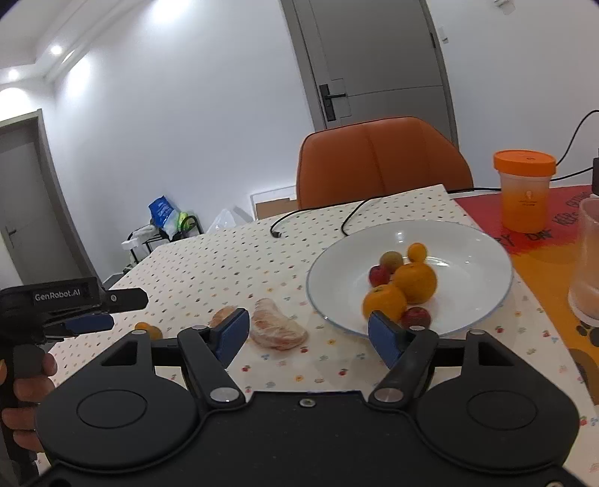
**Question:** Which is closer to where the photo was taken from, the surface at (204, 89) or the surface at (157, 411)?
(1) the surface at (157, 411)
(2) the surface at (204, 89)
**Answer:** 1

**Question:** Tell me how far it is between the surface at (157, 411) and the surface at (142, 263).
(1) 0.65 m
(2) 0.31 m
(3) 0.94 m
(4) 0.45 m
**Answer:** 1

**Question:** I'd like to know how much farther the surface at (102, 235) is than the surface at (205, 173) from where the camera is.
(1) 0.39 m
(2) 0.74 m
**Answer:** 1

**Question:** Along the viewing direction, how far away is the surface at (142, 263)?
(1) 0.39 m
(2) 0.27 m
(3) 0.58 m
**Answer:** 3

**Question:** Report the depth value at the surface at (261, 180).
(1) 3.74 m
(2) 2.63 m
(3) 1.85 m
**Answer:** 3

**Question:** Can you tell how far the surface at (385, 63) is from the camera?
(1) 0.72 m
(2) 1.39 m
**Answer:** 2

